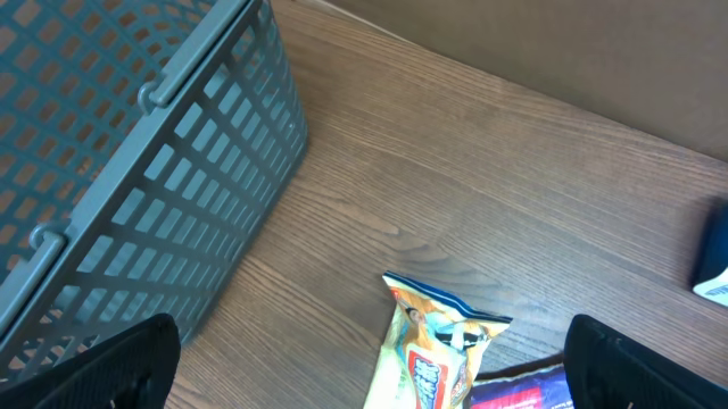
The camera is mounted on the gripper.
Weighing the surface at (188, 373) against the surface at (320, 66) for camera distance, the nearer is the surface at (188, 373).
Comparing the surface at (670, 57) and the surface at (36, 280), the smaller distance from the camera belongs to the surface at (36, 280).
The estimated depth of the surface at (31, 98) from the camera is 15 inches.
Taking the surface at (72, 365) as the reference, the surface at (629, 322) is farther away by 13 inches.
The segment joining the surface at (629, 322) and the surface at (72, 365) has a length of 19 inches.
